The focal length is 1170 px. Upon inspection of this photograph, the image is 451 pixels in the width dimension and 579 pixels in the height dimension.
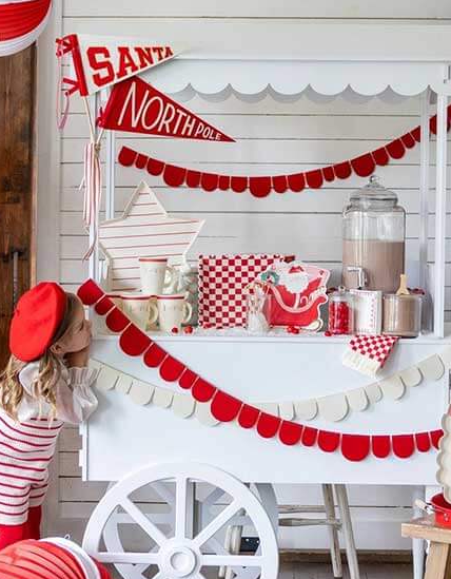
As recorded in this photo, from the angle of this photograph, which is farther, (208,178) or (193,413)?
(208,178)

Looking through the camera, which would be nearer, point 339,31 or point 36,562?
point 36,562

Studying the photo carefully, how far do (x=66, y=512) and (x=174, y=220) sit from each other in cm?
154

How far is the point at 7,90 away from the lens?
460 cm

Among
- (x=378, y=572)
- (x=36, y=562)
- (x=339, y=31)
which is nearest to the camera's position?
(x=36, y=562)

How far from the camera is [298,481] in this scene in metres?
3.50

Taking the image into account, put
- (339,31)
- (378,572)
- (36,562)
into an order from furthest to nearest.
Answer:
(378,572) > (339,31) > (36,562)

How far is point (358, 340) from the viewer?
3454 millimetres

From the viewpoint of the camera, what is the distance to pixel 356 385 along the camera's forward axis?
3.48 meters

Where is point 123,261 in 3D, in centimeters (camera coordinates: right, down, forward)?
(-32, -9, 365)

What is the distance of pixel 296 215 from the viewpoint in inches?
181

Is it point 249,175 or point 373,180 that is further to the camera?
point 249,175

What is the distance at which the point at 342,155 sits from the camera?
460 centimetres

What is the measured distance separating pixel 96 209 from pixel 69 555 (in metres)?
1.02

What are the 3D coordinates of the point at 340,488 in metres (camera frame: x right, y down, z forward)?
(0.40, 0.70, 4.07)

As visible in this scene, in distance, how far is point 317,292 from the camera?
3610 millimetres

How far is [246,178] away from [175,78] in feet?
3.69

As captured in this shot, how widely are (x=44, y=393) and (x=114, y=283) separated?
0.46 metres

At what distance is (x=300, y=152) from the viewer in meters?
4.60

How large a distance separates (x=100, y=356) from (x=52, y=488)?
4.41 ft

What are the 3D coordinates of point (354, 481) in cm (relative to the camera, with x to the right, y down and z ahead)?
(39, 58, 350)

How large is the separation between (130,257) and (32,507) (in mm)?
855

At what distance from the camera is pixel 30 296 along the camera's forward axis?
3382 millimetres
